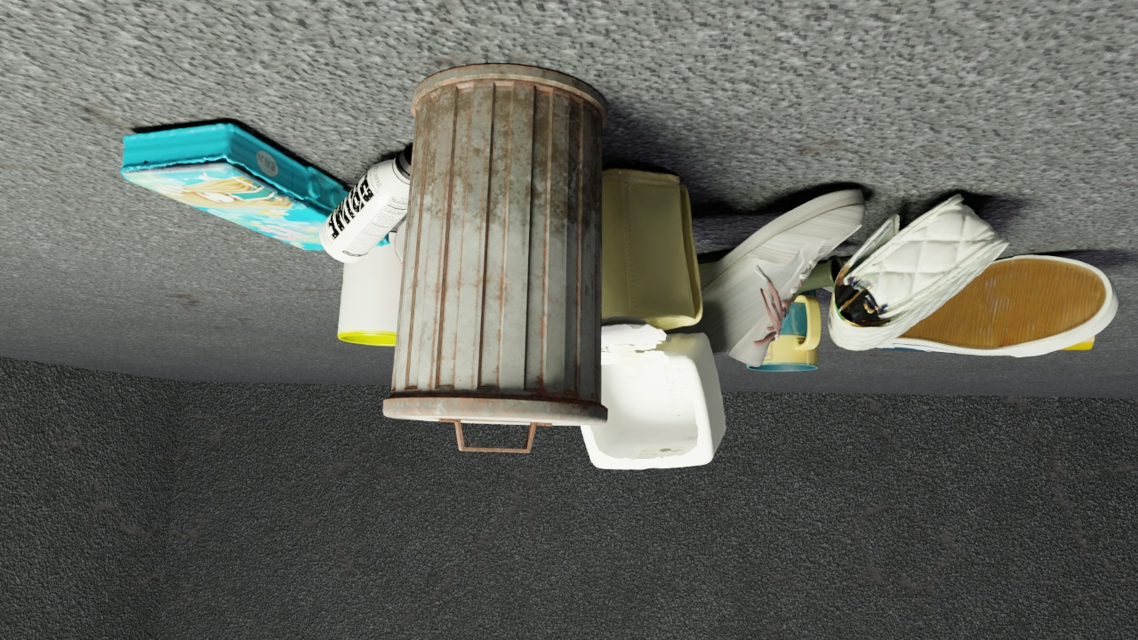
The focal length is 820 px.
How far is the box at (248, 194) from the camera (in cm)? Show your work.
Opposite edges: (129, 134), (330, 213)
Physical span ≈ 17.2 cm
Apparent span = √((330 - 129)² + (213 - 134)²) = 216 px
Depth = focal length × physical span / apparent span = 820 × 17.2 / 216 = 65.3 cm
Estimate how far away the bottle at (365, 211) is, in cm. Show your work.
Opposite edges: (411, 147), (324, 249)
Physical span ≈ 10.0 cm
Apparent span = √((411 - 324)² + (249 - 147)²) = 134 px
Depth = focal length × physical span / apparent span = 820 × 10.0 / 134 = 61.2 cm
